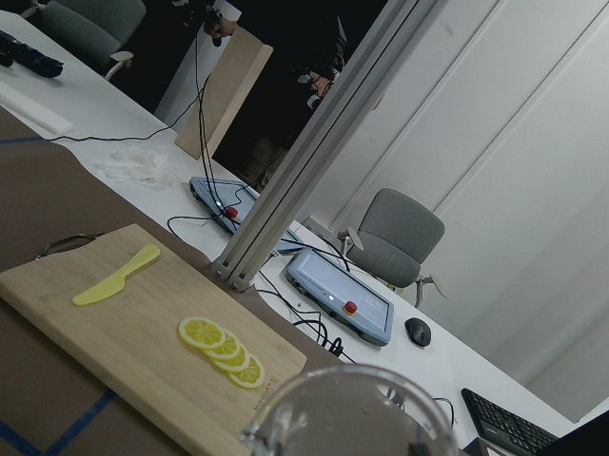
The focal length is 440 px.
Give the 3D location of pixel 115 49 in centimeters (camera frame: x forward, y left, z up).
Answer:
(237.4, 102.7, 95.7)

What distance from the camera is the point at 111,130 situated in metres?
1.16

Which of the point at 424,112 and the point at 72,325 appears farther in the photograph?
the point at 424,112

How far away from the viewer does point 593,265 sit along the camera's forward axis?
239.8 centimetres

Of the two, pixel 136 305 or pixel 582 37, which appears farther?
pixel 582 37

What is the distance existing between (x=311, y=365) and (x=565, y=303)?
234.5cm

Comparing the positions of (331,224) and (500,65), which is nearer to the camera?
(500,65)

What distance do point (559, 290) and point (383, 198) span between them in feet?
4.00

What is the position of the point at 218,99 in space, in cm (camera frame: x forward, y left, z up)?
(128.3, 25.5, 37.2)

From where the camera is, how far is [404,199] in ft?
7.01

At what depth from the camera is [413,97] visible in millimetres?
2372

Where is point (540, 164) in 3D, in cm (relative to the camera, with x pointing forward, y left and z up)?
(232.7, -124.5, 32.8)

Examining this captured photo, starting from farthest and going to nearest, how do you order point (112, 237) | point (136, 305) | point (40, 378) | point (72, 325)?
1. point (112, 237)
2. point (136, 305)
3. point (72, 325)
4. point (40, 378)

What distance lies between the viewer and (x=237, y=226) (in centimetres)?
106.9

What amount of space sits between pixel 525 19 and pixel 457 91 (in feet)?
1.48

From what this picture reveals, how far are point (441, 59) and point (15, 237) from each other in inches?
88.09

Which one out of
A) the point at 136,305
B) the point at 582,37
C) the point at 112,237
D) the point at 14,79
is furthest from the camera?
the point at 582,37

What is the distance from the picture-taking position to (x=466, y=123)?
234.8 centimetres

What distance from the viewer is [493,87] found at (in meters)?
2.27

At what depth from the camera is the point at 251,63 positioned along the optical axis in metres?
1.24

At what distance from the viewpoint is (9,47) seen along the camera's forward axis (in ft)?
3.65

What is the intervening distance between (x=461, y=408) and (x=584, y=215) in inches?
70.58

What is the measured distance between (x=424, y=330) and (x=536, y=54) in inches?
67.84
